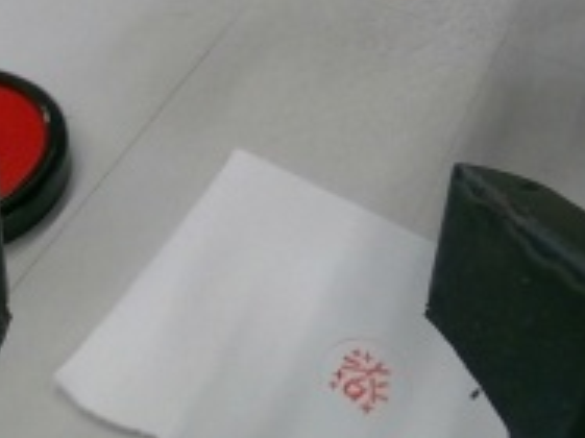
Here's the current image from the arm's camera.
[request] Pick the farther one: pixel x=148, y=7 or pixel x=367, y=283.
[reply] Pixel x=148, y=7.
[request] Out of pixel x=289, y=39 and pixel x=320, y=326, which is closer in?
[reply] Pixel x=320, y=326.
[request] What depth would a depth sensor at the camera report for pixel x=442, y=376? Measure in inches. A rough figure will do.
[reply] 7 in.
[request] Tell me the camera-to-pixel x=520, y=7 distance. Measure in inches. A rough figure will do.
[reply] 11 in.
